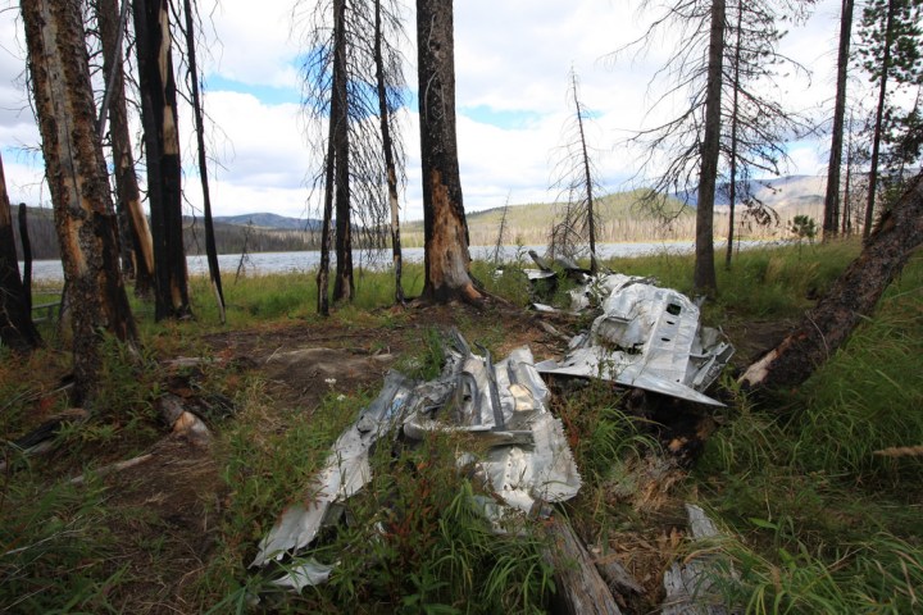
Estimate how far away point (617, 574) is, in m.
2.074
